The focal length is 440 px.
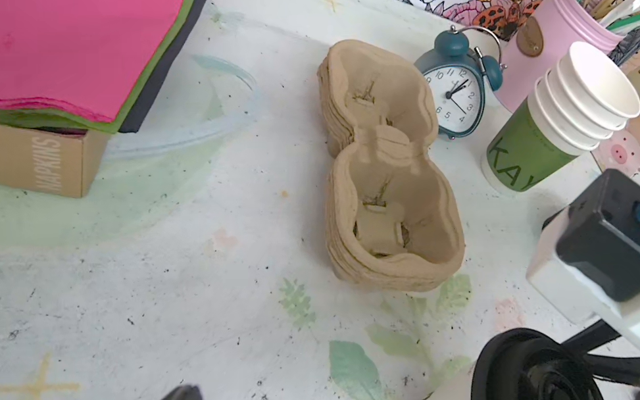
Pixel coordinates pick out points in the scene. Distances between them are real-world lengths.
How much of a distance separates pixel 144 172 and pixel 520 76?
439mm

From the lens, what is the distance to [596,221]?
130 mm

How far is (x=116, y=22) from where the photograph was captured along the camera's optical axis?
317mm

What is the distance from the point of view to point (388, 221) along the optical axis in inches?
14.41

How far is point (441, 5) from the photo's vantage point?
0.633 m

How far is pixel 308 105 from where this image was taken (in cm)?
42.7

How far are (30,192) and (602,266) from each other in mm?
318

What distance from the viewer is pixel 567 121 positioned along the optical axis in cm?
36.8

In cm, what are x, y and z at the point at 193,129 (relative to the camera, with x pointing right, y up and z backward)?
(-9.3, 5.3, -37.3)

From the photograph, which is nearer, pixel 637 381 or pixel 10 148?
pixel 637 381

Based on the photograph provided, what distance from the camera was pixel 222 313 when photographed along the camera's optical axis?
0.315 metres

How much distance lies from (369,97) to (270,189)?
0.130m

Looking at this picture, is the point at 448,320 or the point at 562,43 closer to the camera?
the point at 448,320

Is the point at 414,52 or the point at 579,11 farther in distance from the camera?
the point at 414,52

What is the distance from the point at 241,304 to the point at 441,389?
14.0 cm

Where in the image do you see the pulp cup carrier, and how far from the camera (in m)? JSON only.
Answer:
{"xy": [390, 162], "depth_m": 0.345}

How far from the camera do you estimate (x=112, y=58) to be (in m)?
0.295

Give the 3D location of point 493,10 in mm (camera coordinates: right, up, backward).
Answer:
(275, 283, -645)
